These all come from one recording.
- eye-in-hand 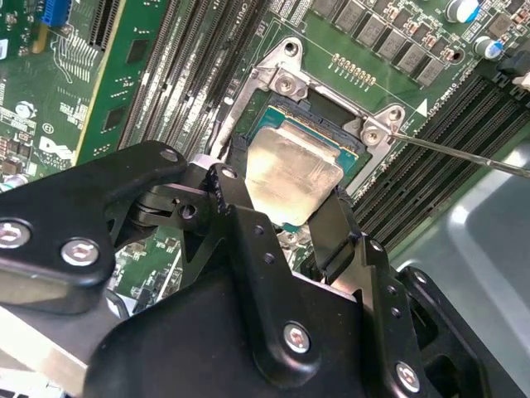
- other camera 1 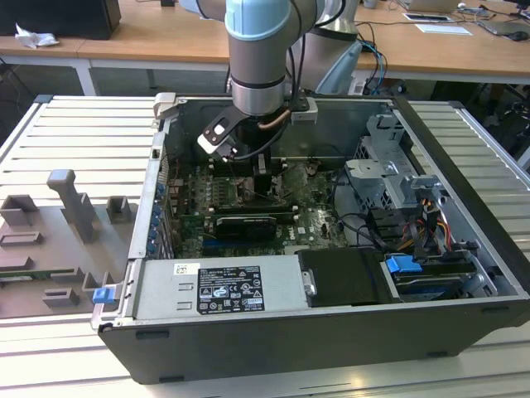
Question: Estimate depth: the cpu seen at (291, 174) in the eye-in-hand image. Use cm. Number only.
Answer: 14.3

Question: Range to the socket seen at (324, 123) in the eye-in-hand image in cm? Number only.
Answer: 14.7

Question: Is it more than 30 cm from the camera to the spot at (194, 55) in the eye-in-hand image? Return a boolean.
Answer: False

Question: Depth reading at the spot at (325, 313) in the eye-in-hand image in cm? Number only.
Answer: 8.1

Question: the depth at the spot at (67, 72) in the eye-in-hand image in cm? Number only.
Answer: 14.1

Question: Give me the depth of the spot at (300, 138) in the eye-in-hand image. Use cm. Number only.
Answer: 13.7

